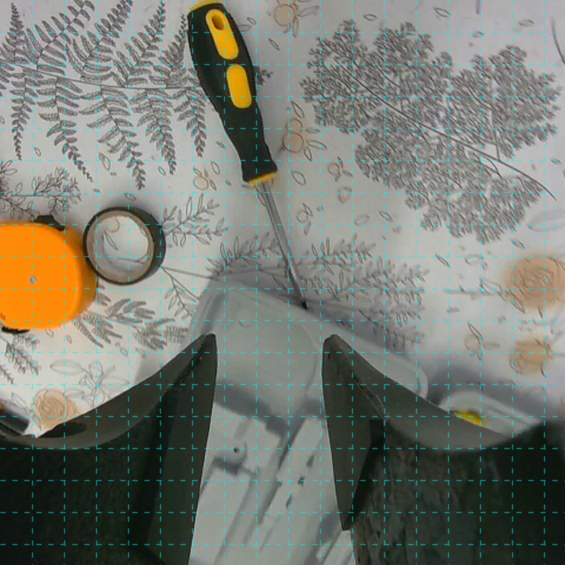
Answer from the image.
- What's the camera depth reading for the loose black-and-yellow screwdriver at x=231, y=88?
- Approximately 20.9 cm
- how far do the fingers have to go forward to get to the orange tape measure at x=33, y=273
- Approximately 7.9 cm
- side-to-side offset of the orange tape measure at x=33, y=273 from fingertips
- Left by 12.5 cm
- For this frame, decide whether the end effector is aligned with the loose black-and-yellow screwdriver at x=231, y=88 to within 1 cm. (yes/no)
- No
